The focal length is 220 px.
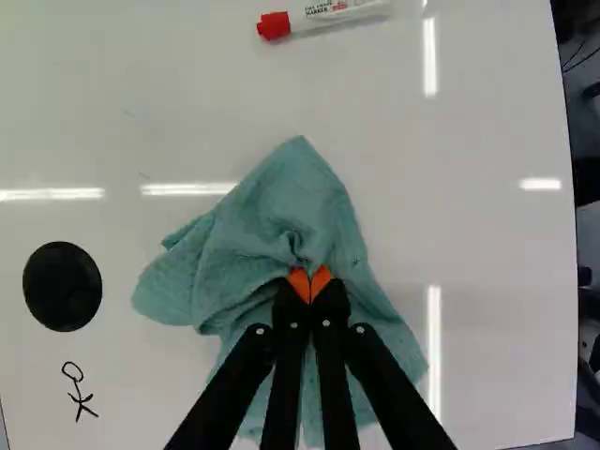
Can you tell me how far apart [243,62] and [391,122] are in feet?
0.494

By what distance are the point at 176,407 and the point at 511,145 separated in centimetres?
41.2

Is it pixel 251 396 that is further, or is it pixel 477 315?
pixel 477 315

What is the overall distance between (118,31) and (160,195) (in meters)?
0.168

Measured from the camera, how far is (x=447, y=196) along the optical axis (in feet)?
0.689

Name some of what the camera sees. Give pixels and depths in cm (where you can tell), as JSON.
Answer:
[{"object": "marker", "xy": [328, 18], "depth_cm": 19.7}, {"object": "dark round disc", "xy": [62, 285], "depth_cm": 21.7}, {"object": "green towel", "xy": [257, 219]}, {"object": "small black stick-figure doodle", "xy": [79, 393], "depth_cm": 22.0}]

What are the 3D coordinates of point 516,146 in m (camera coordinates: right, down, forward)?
(0.197, -0.082, 0.208)

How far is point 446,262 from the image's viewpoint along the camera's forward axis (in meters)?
0.211

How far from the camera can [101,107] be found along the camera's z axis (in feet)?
0.701

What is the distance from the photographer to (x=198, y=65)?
21.1 centimetres

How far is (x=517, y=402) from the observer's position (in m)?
0.210

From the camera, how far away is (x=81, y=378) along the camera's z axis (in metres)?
0.220

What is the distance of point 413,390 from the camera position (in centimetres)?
9.3

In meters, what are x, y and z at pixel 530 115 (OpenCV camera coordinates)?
(0.212, -0.112, 0.207)

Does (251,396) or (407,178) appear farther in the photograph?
(407,178)

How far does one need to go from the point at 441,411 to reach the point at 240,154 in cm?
31.3

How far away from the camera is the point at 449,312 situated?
211mm

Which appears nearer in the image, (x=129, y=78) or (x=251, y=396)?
(x=251, y=396)
